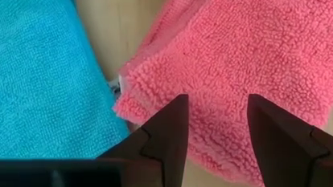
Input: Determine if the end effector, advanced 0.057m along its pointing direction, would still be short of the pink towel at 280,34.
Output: no
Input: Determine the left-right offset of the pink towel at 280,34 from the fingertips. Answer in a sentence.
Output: I need to move sideways to line up with the pink towel at 280,34, and the move is 0.030m right.
